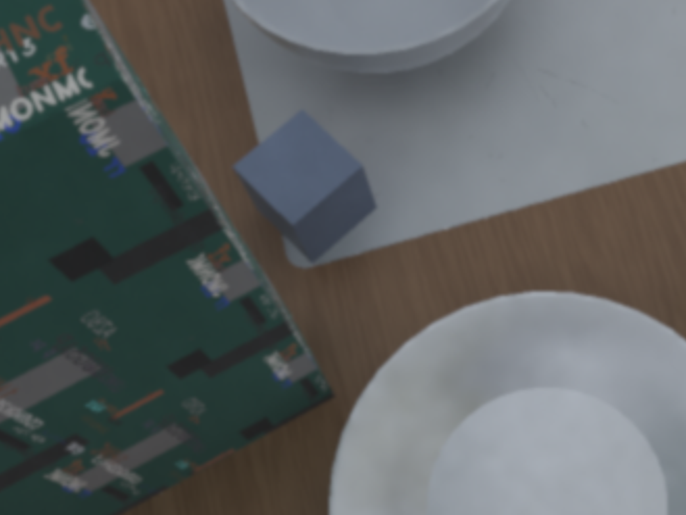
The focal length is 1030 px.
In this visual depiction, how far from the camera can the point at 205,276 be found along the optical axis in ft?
1.237

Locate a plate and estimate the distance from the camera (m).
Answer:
(549, 509), 0.486 m

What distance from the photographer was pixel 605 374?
0.504 m

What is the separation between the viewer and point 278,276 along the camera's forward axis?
0.569m

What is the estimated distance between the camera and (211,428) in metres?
0.493

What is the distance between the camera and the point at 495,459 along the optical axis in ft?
1.646

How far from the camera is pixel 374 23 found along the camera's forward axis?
2.035 ft
